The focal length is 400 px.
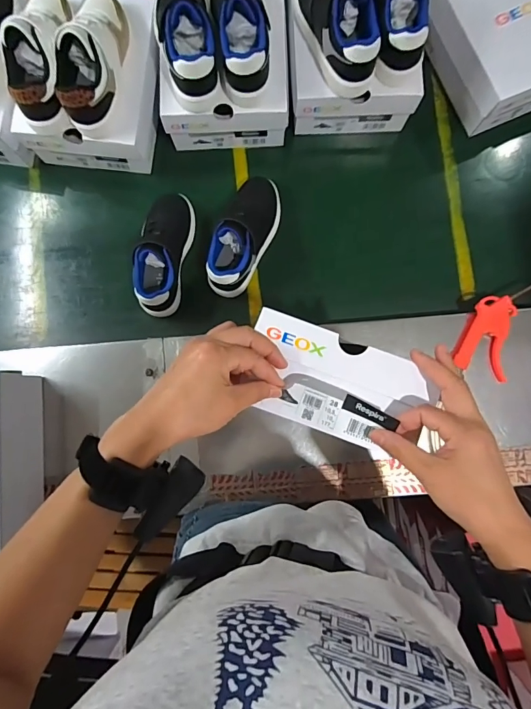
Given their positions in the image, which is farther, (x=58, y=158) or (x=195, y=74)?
(x=58, y=158)

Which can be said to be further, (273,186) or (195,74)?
(273,186)

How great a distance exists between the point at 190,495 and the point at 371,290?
466 mm

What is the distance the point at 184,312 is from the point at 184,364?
0.338 metres

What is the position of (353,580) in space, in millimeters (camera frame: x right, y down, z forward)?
(56, 145, 260)

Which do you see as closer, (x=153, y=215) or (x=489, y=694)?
(x=489, y=694)

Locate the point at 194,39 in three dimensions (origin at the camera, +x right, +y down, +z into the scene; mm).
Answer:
(-96, -427, 548)

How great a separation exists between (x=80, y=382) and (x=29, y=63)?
44.4 cm

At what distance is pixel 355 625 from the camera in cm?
19.4

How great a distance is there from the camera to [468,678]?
0.590 feet

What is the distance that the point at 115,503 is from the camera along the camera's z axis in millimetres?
310

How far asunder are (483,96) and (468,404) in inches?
21.02

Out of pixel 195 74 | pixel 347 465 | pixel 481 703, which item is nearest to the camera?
pixel 481 703

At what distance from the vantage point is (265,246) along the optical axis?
2.141ft

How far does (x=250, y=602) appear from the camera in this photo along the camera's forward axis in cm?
20.1

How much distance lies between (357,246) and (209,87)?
1.076ft

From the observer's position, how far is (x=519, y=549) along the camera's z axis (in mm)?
303

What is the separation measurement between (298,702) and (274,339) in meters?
0.273

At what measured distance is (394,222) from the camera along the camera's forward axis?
2.340ft

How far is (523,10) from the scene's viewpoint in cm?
59.6

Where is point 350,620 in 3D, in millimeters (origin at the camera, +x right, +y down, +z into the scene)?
(41, 129, 196)

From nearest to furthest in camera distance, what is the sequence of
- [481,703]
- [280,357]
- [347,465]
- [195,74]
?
1. [481,703]
2. [280,357]
3. [195,74]
4. [347,465]

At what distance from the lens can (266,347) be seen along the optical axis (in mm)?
371
